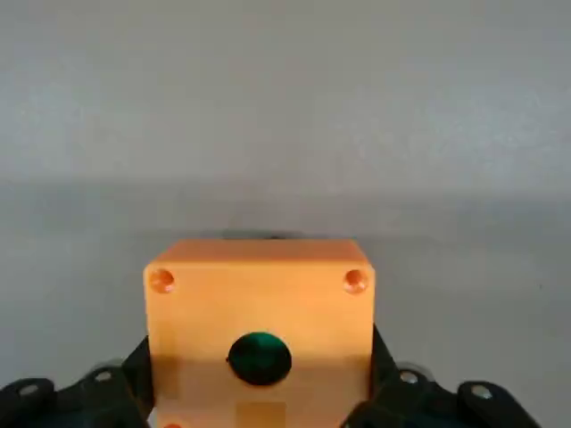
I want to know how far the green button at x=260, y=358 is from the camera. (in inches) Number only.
4.8
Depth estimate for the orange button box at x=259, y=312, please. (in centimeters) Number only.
11.9
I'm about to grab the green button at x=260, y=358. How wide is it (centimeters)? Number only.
2.3
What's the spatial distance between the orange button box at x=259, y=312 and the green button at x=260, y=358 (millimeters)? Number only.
18
